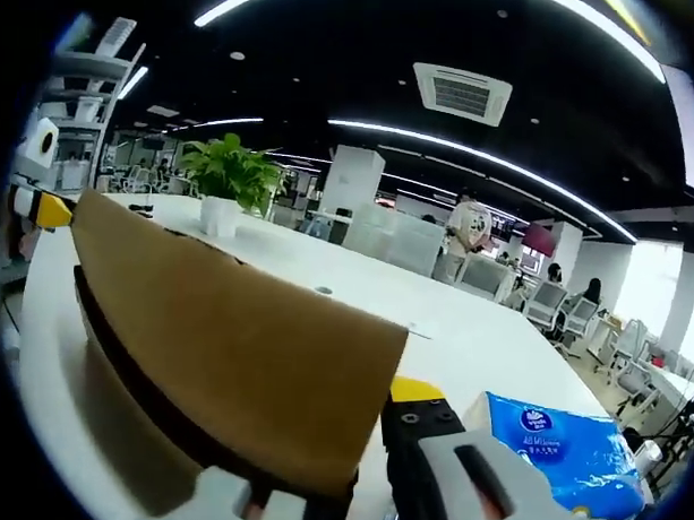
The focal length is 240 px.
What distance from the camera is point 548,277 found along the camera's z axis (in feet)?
6.60

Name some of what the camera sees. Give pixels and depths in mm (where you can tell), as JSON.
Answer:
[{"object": "lid", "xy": [232, 331]}, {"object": "soft blue tissue pack", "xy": [560, 444]}, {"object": "plant", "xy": [226, 179], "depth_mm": 620}]

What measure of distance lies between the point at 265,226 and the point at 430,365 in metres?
0.99

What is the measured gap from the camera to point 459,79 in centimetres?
158.7

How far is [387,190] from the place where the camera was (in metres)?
5.46

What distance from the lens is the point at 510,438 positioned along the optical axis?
61 millimetres

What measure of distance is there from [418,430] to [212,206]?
775 mm

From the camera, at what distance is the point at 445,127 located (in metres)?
2.93

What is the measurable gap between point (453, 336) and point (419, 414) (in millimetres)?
449

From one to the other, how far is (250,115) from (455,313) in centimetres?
541.8

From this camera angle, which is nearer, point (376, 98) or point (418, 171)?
point (376, 98)

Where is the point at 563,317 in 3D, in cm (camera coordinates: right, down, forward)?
(279.6, 72.6, 207.2)

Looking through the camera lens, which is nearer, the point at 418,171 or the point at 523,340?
the point at 523,340

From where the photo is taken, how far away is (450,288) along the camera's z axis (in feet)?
2.99

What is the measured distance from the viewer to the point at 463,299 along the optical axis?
0.81 meters

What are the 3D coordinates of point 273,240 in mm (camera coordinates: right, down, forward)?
(-282, -77, 883)

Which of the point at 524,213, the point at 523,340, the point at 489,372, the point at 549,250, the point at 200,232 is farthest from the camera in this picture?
the point at 524,213

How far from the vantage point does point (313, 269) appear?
0.66 meters
